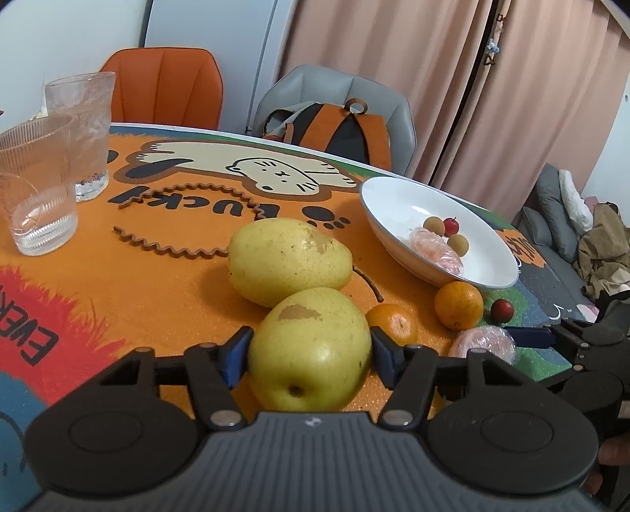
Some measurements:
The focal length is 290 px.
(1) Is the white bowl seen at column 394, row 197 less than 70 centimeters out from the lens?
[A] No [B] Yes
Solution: B
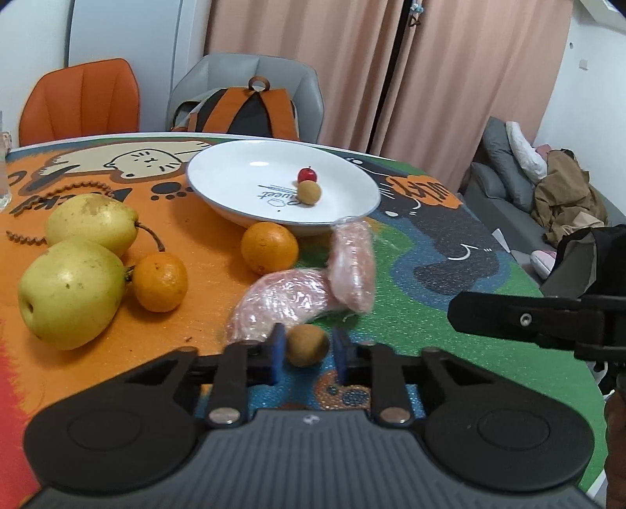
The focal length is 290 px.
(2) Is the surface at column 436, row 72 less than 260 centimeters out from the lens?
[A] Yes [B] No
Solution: A
